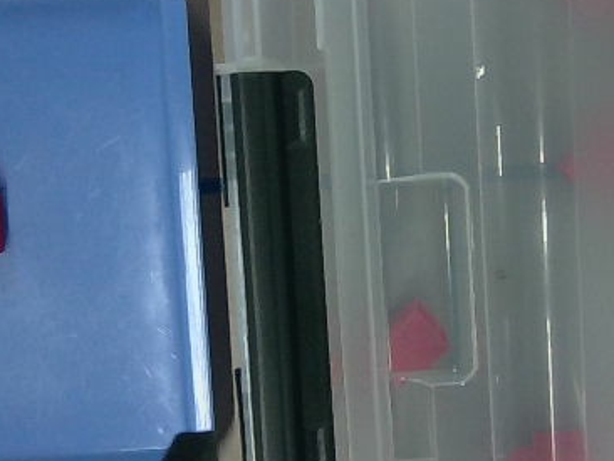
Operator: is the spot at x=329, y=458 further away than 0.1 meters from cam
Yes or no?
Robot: yes
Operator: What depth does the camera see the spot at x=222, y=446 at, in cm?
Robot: It's about 50.1 centimeters away.
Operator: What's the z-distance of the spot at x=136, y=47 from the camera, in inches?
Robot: Close to 18.5 inches.
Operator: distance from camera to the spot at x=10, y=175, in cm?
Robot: That's 49.1 centimeters.
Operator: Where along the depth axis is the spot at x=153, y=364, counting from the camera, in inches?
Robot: Roughly 19.8 inches.
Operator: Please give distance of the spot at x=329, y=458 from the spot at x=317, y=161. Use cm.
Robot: Straight line: 12.1 centimeters.
